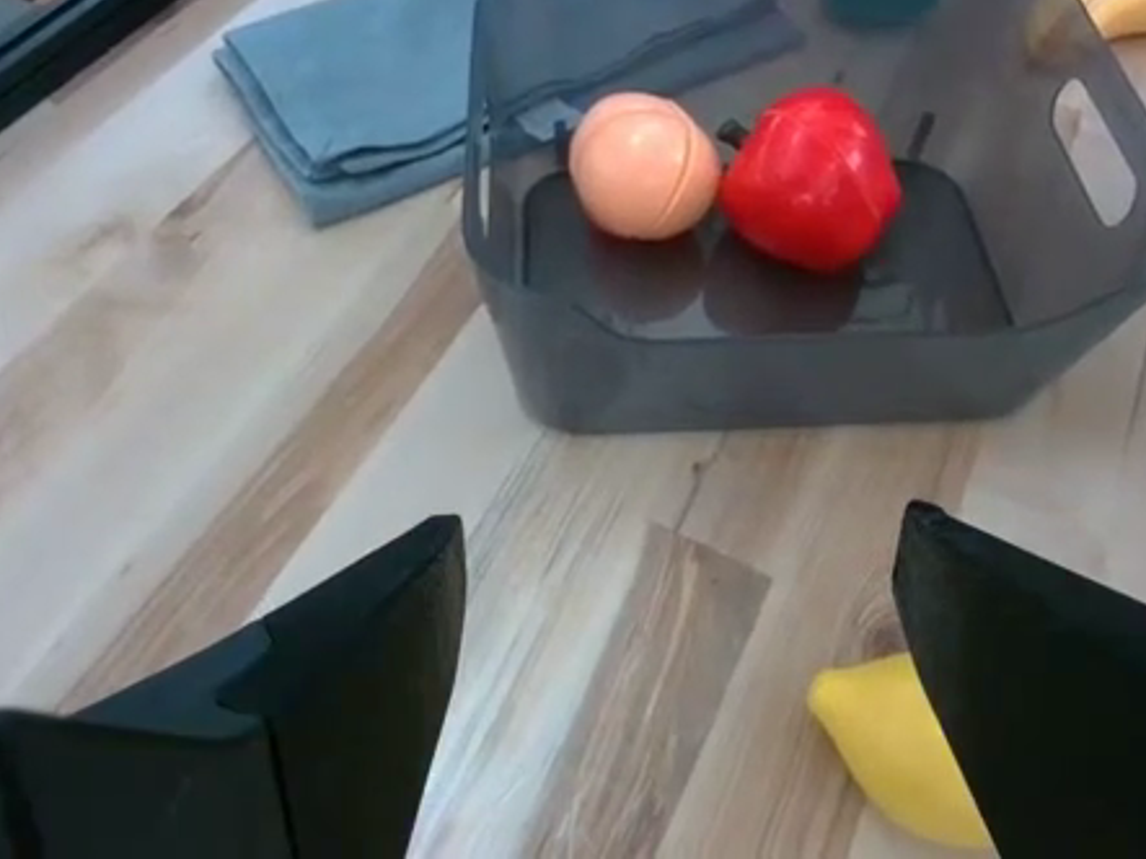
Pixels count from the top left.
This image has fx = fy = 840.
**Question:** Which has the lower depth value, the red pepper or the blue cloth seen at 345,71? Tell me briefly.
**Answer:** I'd say the red pepper.

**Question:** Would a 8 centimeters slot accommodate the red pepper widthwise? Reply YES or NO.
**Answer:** YES

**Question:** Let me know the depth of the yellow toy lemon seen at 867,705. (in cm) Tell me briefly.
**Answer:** About 20.2 centimeters.

